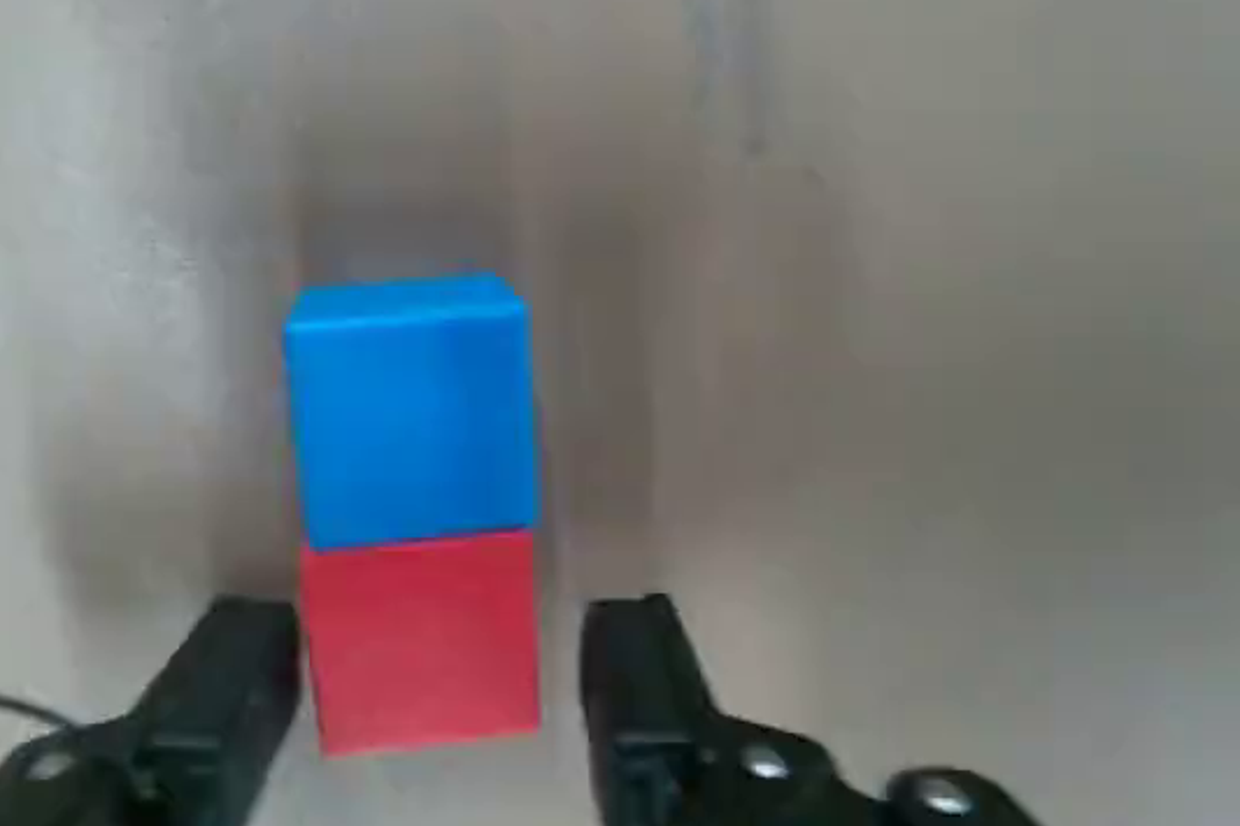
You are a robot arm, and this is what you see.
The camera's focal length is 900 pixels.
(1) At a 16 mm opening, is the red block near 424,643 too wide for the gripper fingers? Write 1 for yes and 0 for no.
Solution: 1
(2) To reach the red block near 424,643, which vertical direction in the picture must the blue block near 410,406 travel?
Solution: Down.
